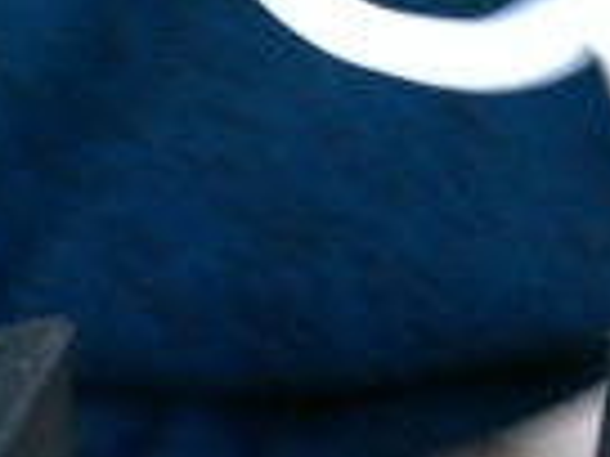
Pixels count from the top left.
need distance the surface at <396, 262> to the surface at <473, 450>
Report lengths in metres. Round it.
Around 0.05 m.
Find the real distance, not the image one, between the surface at <105, 253> and the surface at <82, 60>. Report lengths in metres. Round it.
Around 0.03 m.
I want to know how far the surface at <284, 266> is from the camera. Report lengths in metres. Round it.
Around 0.12 m.
What depth does the camera see the surface at <82, 60> at, in metres? Round it.
Around 0.15 m.
Give me the depth of the surface at <473, 450>. Report lengths in metres. Round it.
Around 0.16 m.
please estimate depth for the surface at <11, 194>
Report lengths in metres. Round it.
Around 0.13 m.
Are the camera and the surface at <379, 168> separated by more than 0.2 m?
No.
Estimate how far from the lens the surface at <105, 253> is. Report lengths in metres. Round it.
Around 0.13 m.
